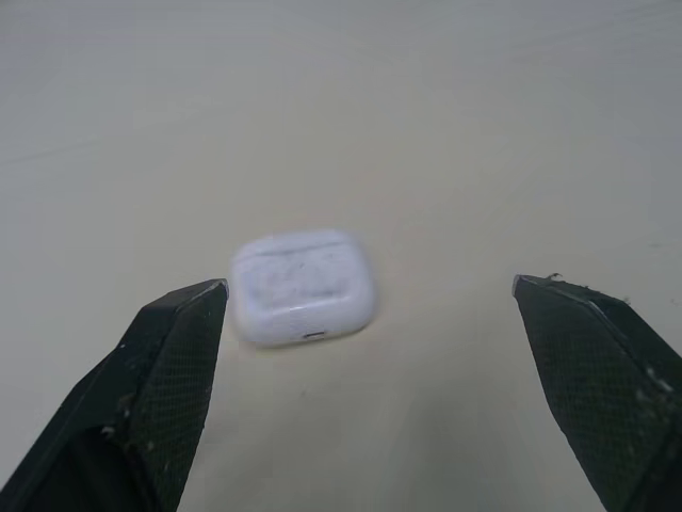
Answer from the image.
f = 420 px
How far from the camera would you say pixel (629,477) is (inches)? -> Its depth is about 2.4 in.
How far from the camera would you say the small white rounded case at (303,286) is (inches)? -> Its depth is about 5.8 in.
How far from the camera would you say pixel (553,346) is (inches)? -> Its depth is about 3.3 in.
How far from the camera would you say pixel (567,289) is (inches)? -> Its depth is about 3.2 in.
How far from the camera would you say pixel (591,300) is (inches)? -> Its depth is about 2.9 in.
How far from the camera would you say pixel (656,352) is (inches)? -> Its depth is about 2.5 in.
